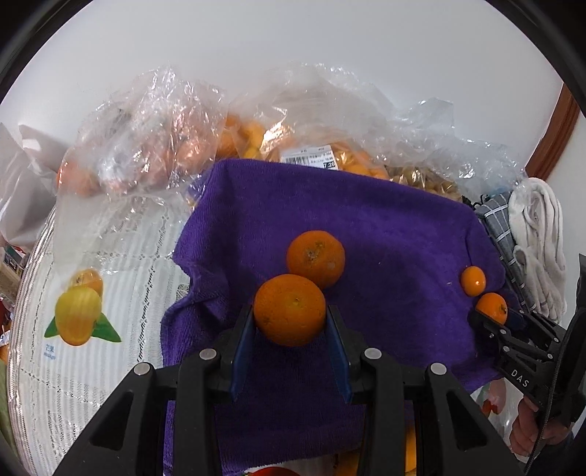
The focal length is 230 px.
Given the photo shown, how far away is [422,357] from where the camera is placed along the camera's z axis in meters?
0.144

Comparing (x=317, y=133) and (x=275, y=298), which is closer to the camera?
(x=275, y=298)

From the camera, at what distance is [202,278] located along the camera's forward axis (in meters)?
0.102

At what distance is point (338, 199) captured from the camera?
8.17 inches

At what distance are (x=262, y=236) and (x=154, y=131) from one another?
0.480ft

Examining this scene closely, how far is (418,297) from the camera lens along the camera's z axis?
17.4 cm

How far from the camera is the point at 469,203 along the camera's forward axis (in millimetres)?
299

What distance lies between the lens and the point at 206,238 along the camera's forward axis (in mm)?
132

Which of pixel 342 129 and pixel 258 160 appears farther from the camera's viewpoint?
pixel 342 129

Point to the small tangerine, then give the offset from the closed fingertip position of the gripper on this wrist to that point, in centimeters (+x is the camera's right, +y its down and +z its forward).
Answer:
(473, 281), offset (19.0, -0.7, 4.5)

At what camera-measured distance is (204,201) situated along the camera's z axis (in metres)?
0.149

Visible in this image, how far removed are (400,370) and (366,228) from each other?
162 millimetres

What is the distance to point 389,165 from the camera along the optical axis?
0.252 metres

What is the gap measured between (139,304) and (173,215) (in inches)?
3.30

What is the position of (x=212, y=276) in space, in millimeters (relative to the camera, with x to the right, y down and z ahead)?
(-41, 12, 114)

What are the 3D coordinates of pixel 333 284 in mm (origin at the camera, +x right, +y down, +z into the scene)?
(30, 21, 153)

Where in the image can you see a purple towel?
(385, 234)

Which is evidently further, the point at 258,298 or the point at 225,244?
the point at 225,244

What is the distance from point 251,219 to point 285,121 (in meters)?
0.110

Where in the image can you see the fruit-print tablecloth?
(79, 318)
